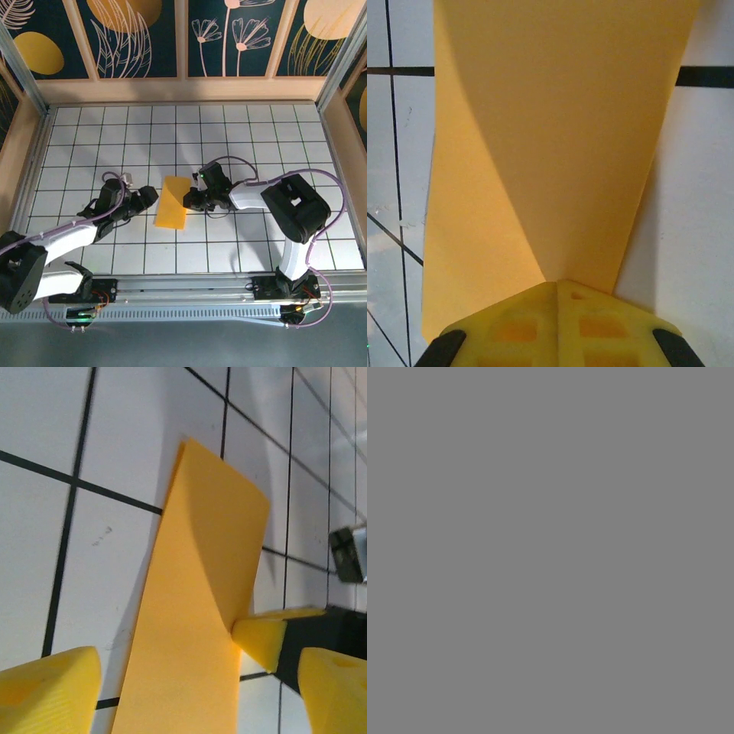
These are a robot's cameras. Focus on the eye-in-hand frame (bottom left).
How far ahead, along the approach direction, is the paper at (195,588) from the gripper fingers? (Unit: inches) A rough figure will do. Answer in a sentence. To be level with the paper at (195,588), the gripper must still advance 4 inches.
